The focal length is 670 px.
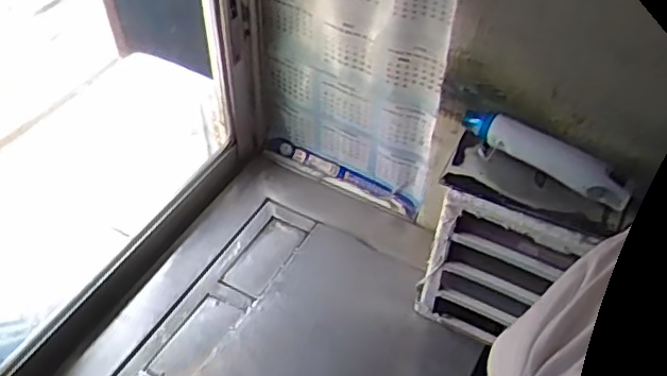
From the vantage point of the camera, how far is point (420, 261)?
1051 millimetres

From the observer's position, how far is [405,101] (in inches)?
38.85

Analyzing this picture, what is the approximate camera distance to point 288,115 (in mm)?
1158

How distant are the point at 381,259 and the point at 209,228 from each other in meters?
0.28

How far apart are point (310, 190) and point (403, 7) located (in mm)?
380

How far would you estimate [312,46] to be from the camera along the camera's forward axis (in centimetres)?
101.5

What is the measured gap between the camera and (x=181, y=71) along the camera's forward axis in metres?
1.35

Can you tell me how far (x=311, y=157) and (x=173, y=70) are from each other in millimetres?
362

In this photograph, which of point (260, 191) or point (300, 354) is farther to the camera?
point (260, 191)

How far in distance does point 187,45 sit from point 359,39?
2.055 ft

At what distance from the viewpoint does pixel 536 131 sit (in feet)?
2.71

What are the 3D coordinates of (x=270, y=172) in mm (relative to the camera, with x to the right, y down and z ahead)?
(-110, -27, 1167)

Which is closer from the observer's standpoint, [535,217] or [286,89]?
[535,217]

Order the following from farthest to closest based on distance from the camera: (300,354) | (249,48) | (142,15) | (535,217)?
(142,15)
(249,48)
(300,354)
(535,217)

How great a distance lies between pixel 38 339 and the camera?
93.2cm

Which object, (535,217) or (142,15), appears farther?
(142,15)

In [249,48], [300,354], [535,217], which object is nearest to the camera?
[535,217]

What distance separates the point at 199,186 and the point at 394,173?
321 millimetres

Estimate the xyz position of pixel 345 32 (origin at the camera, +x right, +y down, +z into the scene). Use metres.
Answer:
(0.018, -0.227, 0.975)

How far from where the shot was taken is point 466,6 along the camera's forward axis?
0.80 metres

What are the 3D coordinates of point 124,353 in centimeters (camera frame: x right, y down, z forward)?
(-29.1, 23.0, 93.1)

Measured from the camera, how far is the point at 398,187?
1.10 meters

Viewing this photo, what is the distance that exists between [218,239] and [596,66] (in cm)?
61.3
